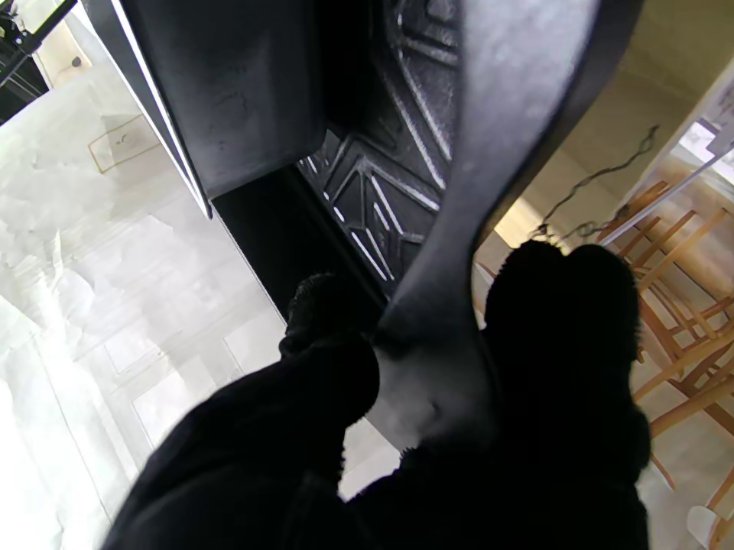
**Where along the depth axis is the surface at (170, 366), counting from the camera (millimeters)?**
614

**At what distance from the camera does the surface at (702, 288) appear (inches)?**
26.1

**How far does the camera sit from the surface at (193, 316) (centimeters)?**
64.1

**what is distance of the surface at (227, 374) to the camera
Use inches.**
23.7

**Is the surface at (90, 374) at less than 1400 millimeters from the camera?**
yes

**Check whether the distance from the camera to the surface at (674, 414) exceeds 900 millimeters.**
no

